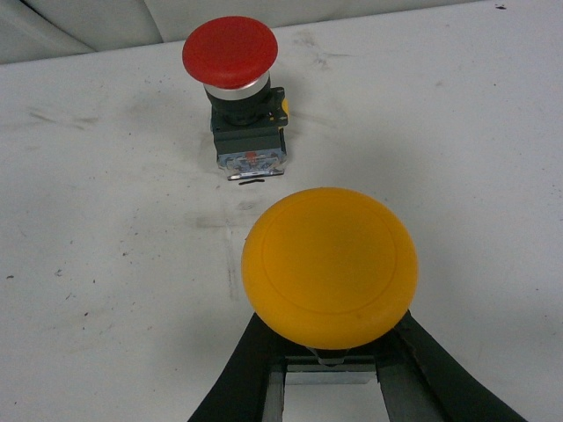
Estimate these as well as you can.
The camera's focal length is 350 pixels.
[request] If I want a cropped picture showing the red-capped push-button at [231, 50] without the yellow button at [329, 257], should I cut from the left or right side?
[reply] right
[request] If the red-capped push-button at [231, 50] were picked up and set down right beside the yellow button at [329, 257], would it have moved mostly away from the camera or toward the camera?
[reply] toward the camera
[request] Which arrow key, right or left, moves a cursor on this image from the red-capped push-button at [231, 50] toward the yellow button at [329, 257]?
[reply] right
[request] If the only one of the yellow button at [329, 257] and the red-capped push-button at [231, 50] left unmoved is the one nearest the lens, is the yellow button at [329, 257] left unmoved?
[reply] yes
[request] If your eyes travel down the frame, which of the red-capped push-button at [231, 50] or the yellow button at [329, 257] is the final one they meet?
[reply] the yellow button
